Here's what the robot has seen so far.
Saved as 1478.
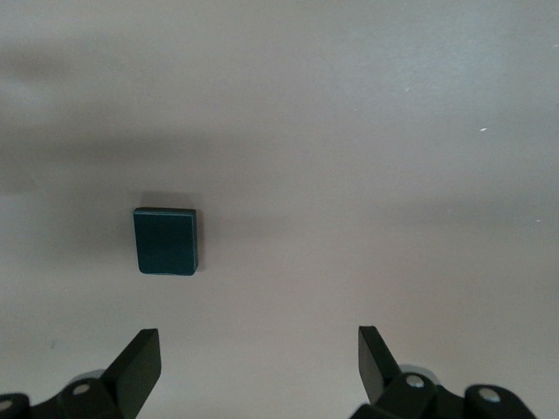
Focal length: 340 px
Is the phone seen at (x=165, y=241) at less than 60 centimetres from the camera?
Yes.
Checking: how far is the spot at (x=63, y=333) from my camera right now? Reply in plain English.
Maybe 46.6 centimetres.
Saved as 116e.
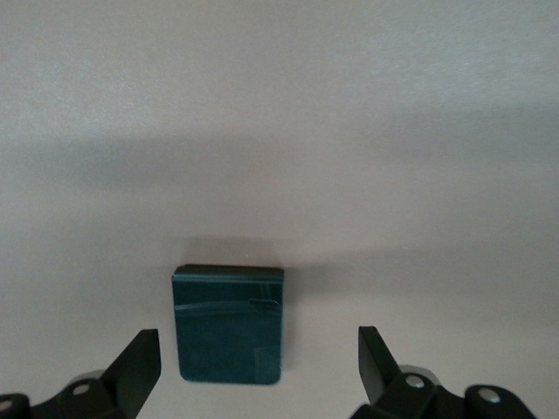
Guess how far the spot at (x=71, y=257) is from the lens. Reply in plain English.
Looks like 22.4 centimetres.
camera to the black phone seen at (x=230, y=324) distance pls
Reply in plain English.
Somewhere near 21.4 centimetres.
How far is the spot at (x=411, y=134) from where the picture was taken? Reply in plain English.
About 19.6 centimetres.
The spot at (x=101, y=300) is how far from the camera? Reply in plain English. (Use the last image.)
I'd say 23.3 centimetres.
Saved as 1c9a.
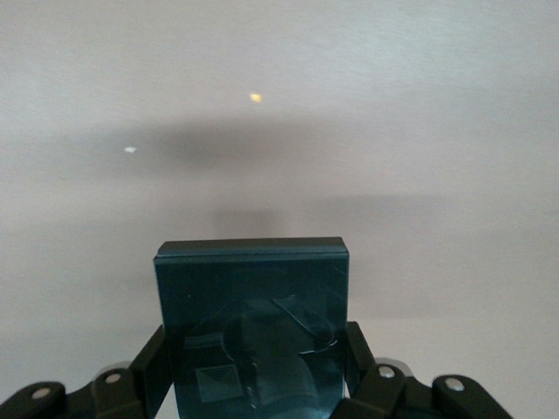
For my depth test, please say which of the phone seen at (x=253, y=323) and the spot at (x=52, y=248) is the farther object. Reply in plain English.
The spot at (x=52, y=248) is further away.
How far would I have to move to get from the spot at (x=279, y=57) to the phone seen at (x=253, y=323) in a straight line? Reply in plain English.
Looks like 13.7 centimetres.
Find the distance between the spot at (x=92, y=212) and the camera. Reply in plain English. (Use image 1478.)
The spot at (x=92, y=212) sits about 41.1 centimetres away.
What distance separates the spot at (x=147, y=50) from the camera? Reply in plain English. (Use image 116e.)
18.8 centimetres from the camera.
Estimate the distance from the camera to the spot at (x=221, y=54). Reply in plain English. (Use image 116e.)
The camera is 18.8 centimetres from the spot at (x=221, y=54).
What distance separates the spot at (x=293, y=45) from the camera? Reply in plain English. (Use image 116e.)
The camera is 18.5 centimetres from the spot at (x=293, y=45).
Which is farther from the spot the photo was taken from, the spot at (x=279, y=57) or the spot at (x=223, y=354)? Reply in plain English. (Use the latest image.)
It would be the spot at (x=279, y=57).
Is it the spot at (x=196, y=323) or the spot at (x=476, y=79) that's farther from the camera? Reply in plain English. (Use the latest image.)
That's the spot at (x=476, y=79).
